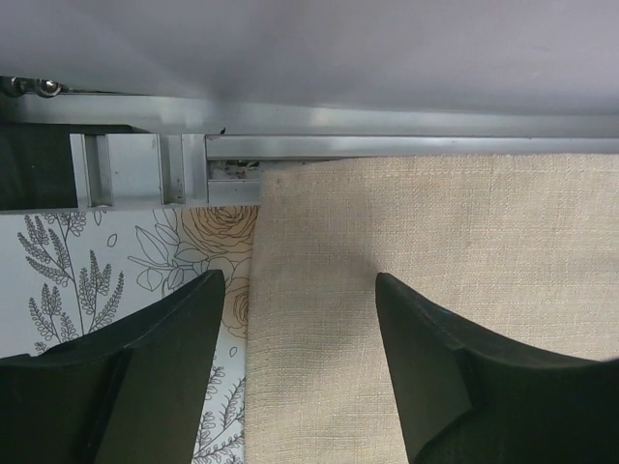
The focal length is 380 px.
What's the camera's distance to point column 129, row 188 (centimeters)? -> 15.9 cm from the camera.
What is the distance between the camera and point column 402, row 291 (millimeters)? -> It's 120 mm away.
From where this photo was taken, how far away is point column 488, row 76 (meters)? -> 0.152 m.
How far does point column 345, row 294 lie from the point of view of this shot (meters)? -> Approximately 0.160 m.
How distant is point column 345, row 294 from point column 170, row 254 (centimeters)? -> 7.3 cm
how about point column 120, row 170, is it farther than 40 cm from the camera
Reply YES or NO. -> NO
